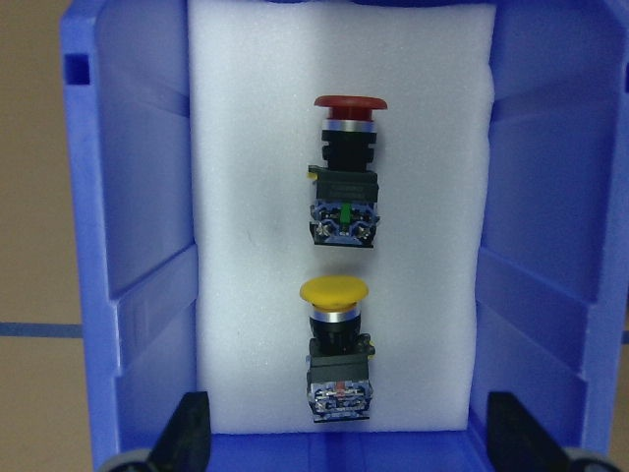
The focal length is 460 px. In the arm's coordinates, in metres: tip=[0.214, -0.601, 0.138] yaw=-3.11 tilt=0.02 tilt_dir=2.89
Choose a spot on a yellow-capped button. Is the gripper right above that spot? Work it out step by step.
Yellow-capped button: at (334, 335)
Spot straight below the gripper: (338, 324)
Gap right in the picture ≈ -0.002 m
Gap up in the picture ≈ -0.006 m
Picture right, in the arm's axes = (cos(yaw), sin(yaw)) = (cos(-3.11), sin(-3.11)) = (-1.000, -0.032)
Picture up, in the arm's axes = (-sin(yaw), cos(yaw)) = (0.032, -1.000)
Move = gap right × picture right + gap up × picture up = -0.002 × (-1.000, -0.032) + (-0.006) × (0.032, -1.000) = (0.002, 0.006) m
Goal = tip + move = (0.214, -0.601) + (0.002, 0.006) = (0.216, -0.595) m
Length of the move = √(0.002² + 0.006²) = 0.006 m
Lined up (within 0.02 m)? 0.006 < 0.02, so yes
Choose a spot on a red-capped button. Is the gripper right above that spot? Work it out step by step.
Red-capped button: at (346, 167)
Spot straight below the gripper: (338, 324)
Gap right in the picture ≈ 0.005 m
Gap up in the picture ≈ 0.085 m
Picture right, in the arm's axes = (cos(yaw), sin(yaw)) = (cos(-3.11), sin(-3.11)) = (-1.000, -0.032)
Picture up, in the arm's axes = (-sin(yaw), cos(yaw)) = (0.032, -1.000)
Move = gap right × picture right + gap up × picture up = 0.005 × (-1.000, -0.032) + 0.085 × (0.032, -1.000) = (-0.002, -0.085) m
Goal = tip + move = (0.214, -0.601) + (-0.002, -0.085) = (0.212, -0.686) m
Length of the move = √((-0.002)² + (-0.085)²) = 0.085 m
Lined up (within 0.02 m)? 0.085 ≥ 0.02, so no
